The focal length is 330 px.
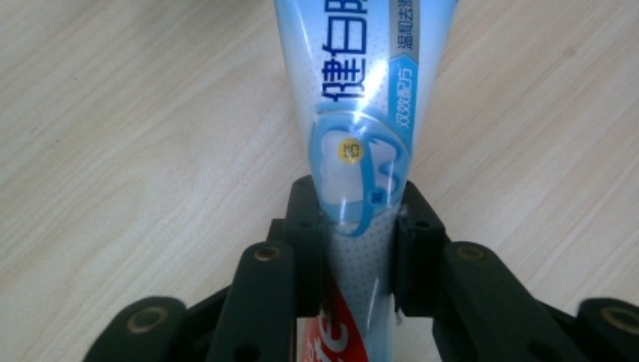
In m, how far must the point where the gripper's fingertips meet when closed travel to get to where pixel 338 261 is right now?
0.03

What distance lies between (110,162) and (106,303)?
6.5cm

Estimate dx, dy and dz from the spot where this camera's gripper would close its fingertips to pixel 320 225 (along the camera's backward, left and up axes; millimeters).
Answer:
(34, 9, -3)

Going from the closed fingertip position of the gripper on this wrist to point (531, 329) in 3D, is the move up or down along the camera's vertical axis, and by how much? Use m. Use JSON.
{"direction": "down", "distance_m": 0.016}

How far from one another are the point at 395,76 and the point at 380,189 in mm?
27

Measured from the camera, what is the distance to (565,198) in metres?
0.17

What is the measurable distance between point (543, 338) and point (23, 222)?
195 mm

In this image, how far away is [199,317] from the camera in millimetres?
66

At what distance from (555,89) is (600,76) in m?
0.03

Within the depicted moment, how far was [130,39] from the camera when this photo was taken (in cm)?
15.2

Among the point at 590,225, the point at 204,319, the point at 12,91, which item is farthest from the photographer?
the point at 590,225

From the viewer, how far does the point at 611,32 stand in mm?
172

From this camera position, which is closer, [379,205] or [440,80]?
[379,205]

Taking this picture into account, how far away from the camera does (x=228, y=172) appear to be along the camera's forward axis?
15.5 cm

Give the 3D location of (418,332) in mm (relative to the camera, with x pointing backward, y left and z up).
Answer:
(-162, -49, -75)

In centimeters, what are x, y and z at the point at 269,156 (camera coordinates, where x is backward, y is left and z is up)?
(-15.7, 2.4, 1.2)

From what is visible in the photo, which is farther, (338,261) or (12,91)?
(12,91)

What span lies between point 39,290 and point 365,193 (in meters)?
0.16

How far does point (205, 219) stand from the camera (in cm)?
15.4

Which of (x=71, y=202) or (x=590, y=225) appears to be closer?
(x=71, y=202)

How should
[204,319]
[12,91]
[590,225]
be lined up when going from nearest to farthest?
[204,319] < [12,91] < [590,225]

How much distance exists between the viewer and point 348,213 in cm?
8.3

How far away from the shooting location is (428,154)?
0.16m

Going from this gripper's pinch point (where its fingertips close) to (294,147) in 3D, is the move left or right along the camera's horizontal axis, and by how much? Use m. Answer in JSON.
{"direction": "left", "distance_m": 0.022}

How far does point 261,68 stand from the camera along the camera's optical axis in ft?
0.52

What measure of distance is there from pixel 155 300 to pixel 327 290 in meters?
0.04

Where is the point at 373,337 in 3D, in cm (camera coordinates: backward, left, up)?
(-8.8, -1.4, -4.2)
